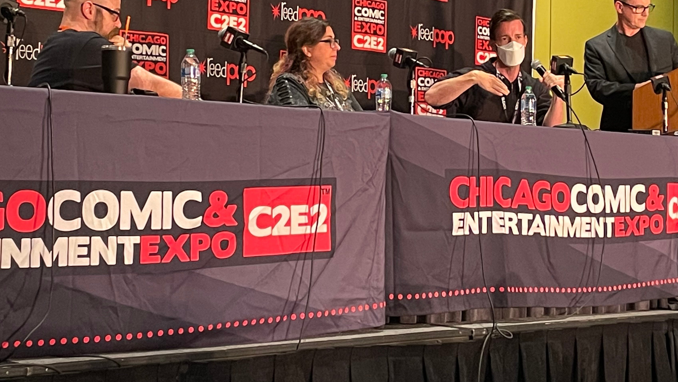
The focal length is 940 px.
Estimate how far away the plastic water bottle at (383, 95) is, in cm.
476.6
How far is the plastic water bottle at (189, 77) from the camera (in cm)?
387.7
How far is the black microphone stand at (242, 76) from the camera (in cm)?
324.2
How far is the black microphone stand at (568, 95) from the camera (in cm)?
365.0
